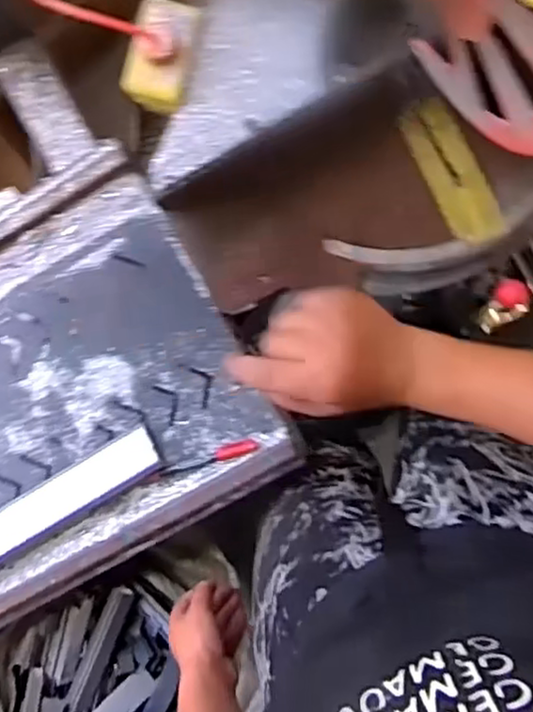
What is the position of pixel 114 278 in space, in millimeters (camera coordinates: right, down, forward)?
(-169, -86, 752)

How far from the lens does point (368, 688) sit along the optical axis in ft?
0.994

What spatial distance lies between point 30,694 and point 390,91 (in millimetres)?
855

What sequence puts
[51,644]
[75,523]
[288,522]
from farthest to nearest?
[51,644] > [75,523] > [288,522]

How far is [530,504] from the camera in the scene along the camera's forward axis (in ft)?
1.798

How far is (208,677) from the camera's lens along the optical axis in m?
0.638

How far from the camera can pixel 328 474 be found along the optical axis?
79.5 cm

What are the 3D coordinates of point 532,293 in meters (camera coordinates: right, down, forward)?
(0.543, -0.129, 1.432)

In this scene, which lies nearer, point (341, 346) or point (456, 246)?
point (341, 346)

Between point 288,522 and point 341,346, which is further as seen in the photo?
point 288,522

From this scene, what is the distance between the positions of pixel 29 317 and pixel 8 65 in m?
0.283

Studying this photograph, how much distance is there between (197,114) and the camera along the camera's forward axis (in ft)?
2.341

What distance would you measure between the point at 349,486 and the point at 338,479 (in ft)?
0.075

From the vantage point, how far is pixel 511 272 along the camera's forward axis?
4.585ft

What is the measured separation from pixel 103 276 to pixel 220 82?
0.795 ft

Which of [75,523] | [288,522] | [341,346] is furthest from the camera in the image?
[75,523]

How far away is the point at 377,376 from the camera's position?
0.462m

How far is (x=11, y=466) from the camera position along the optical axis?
79.2 cm

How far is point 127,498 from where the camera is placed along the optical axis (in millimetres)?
788

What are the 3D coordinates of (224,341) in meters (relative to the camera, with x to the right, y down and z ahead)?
(-0.047, -0.016, 0.759)

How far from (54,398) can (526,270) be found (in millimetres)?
1019

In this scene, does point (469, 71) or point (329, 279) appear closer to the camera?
point (469, 71)

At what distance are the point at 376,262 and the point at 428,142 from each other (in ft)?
0.434
